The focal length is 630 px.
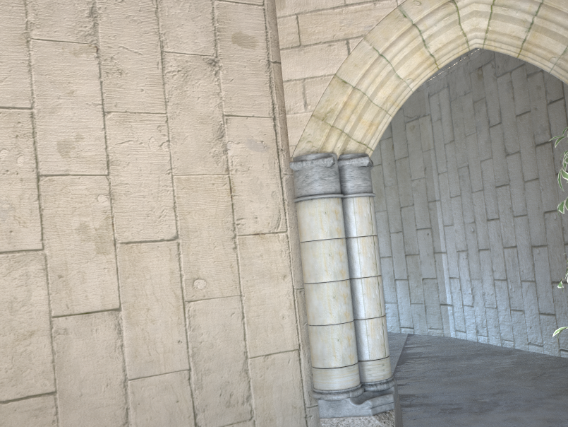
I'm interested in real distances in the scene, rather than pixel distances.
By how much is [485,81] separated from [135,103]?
475 centimetres

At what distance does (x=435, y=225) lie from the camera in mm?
8171

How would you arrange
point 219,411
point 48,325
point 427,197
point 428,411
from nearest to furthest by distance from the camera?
point 48,325 → point 219,411 → point 428,411 → point 427,197

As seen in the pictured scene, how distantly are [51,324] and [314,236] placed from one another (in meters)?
1.39

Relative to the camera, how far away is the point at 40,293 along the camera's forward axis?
2.99 metres

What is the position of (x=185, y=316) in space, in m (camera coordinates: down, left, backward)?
(0.54, 0.51, -3.30)

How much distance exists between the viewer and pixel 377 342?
3499 mm

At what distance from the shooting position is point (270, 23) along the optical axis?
3.74 metres

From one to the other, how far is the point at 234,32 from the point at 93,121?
987 millimetres

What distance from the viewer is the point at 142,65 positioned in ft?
11.0

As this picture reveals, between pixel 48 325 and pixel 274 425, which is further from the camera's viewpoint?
pixel 274 425

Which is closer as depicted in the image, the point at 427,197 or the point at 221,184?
the point at 221,184

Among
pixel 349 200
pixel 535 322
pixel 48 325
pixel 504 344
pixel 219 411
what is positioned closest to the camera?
pixel 48 325

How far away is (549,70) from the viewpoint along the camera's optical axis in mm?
3451

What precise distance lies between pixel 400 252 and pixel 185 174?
19.4 feet

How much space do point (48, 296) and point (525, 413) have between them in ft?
10.4

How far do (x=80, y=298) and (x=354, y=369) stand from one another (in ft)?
4.86

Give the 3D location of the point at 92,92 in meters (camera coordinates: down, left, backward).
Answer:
(-0.61, 0.96, -3.21)

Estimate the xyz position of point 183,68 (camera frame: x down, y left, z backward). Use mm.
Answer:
(-788, 550, -3451)

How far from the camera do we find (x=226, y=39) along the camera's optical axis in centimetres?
359

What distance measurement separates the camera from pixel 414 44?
3479 mm

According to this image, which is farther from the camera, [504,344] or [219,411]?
[504,344]

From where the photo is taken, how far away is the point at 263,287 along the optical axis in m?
3.53
